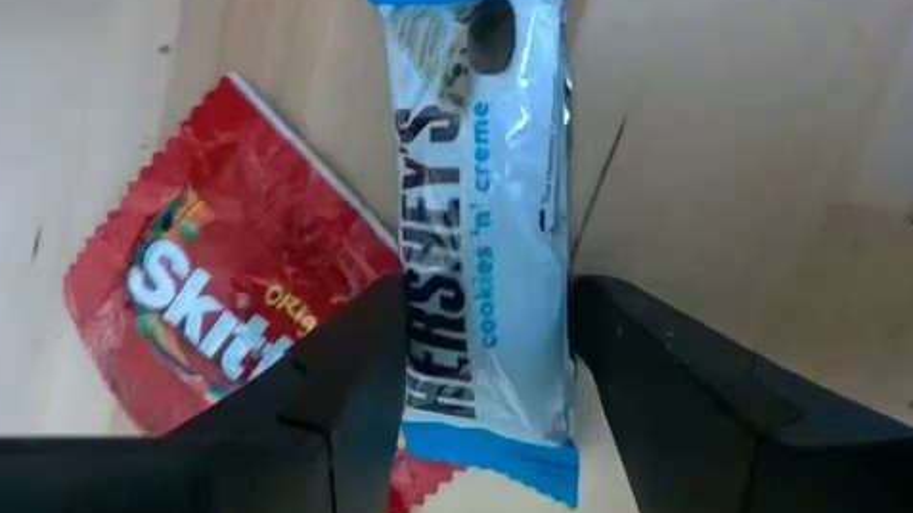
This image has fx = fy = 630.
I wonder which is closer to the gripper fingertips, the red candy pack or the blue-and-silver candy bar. That's the blue-and-silver candy bar.
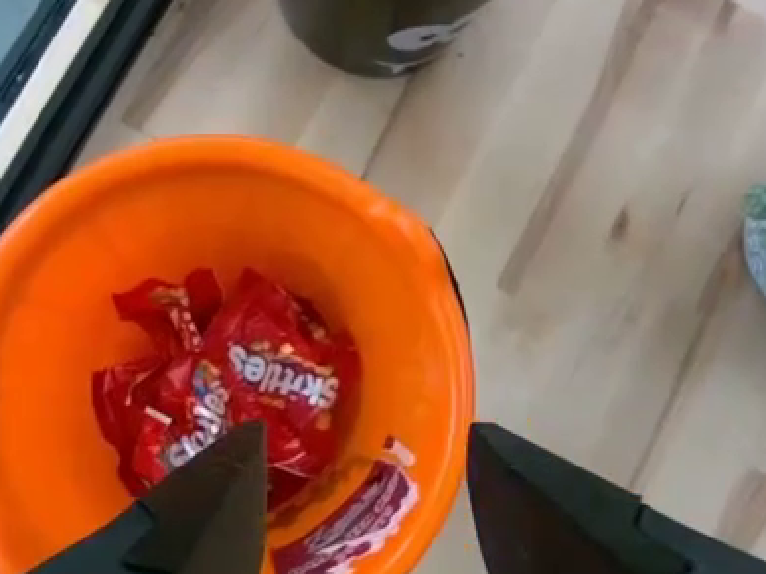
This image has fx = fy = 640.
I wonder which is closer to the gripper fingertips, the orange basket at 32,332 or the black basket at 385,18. That's the orange basket.
